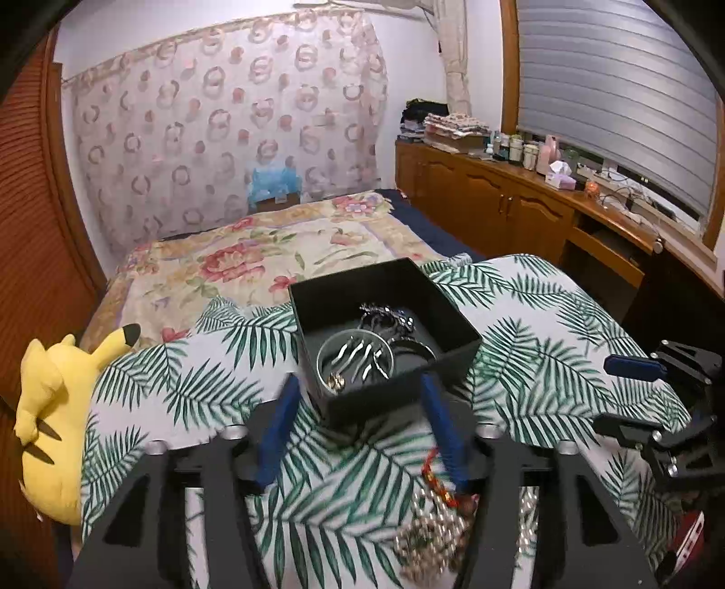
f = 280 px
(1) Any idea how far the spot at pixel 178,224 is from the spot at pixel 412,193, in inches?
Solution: 70.1
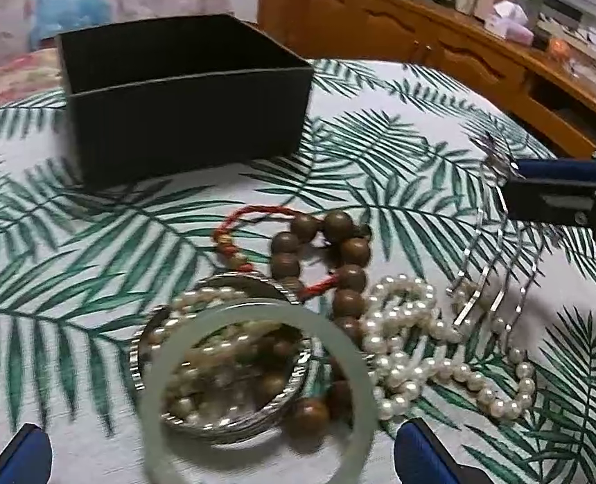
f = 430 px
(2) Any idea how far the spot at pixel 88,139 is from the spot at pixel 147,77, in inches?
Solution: 5.1
